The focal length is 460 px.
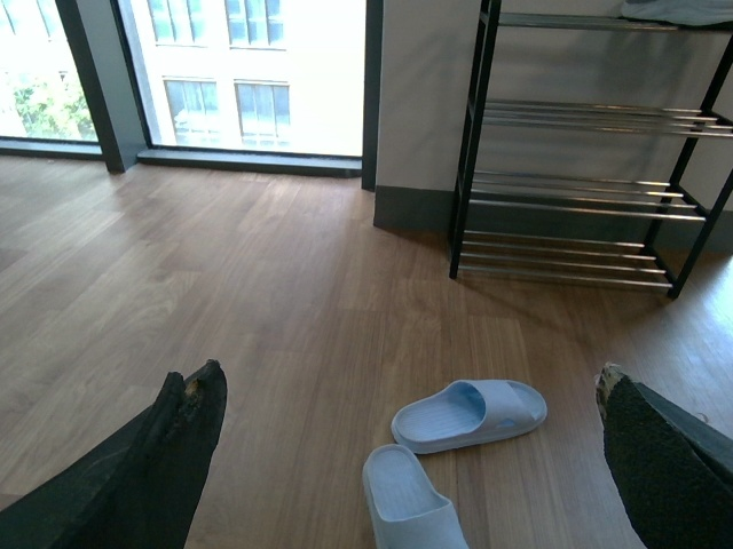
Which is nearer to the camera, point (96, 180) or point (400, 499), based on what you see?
point (400, 499)

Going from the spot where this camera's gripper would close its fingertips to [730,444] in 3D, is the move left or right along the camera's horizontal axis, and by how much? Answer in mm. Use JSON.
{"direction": "right", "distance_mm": 49}

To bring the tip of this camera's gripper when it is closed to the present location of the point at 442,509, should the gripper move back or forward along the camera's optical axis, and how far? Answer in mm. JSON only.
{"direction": "forward", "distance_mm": 414}

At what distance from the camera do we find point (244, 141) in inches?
66.21

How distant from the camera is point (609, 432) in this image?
9.1 cm

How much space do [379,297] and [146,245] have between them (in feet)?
1.966

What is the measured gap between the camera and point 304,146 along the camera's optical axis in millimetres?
1659

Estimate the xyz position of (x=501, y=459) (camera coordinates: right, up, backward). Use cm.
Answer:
(18.9, -25.0, -63.7)

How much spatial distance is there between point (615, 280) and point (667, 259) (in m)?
0.226

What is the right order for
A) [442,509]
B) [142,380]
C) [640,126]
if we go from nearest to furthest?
[442,509] → [142,380] → [640,126]

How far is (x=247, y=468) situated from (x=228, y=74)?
1382 mm

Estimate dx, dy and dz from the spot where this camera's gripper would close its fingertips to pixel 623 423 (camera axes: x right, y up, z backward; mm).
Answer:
(41, -6, 14)

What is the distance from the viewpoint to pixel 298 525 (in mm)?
563

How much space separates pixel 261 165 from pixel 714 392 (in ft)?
4.319

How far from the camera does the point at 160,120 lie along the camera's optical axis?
5.425 feet

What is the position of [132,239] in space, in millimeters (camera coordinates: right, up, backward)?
(-578, 102, -1124)

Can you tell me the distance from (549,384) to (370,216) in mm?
668

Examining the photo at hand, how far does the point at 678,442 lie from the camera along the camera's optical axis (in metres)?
0.075

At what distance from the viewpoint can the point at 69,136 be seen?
1.724 m

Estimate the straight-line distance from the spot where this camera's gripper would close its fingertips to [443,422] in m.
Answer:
0.587

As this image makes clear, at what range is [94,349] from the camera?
0.801 m

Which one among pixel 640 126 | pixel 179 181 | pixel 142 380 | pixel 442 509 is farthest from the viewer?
pixel 179 181

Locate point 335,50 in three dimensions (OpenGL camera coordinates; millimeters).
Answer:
(-100, 744, -1470)

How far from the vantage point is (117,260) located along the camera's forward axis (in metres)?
1.041

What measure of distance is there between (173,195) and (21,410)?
0.799 metres

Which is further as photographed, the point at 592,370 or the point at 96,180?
the point at 96,180
